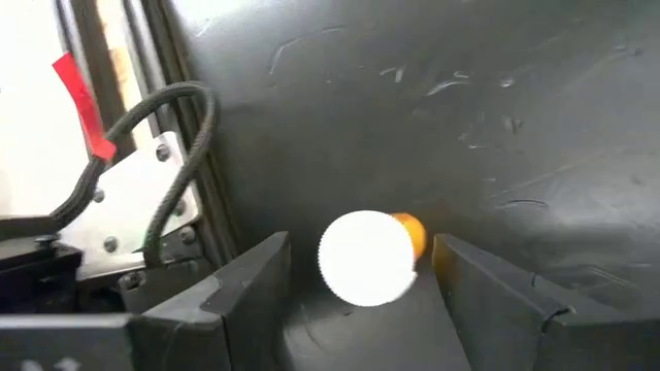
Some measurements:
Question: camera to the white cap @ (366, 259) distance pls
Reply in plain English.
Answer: Roughly 4.1 inches from the viewpoint.

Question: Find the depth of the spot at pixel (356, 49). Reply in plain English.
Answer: About 6.3 inches.

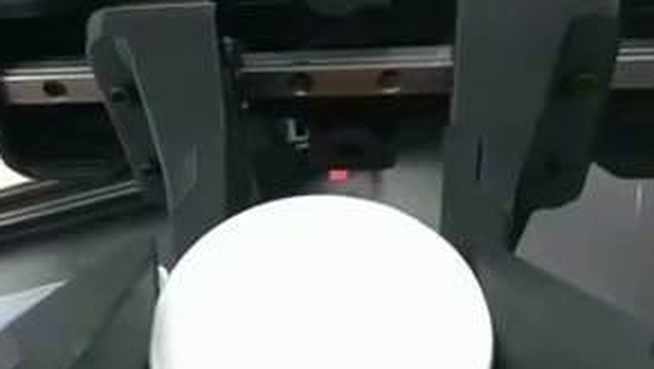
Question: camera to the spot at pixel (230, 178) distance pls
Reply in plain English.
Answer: Roughly 5.4 inches from the viewpoint.

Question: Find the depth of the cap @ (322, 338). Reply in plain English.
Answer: About 3.9 inches.

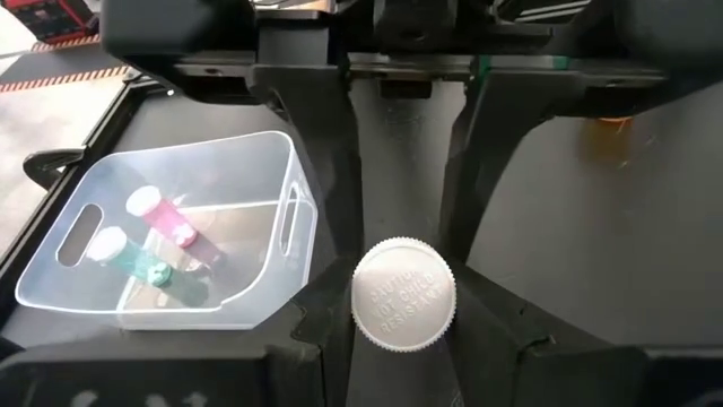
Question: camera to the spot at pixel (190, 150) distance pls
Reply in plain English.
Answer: Roughly 12.0 inches from the viewpoint.

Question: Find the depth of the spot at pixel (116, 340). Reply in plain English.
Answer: About 12.1 inches.

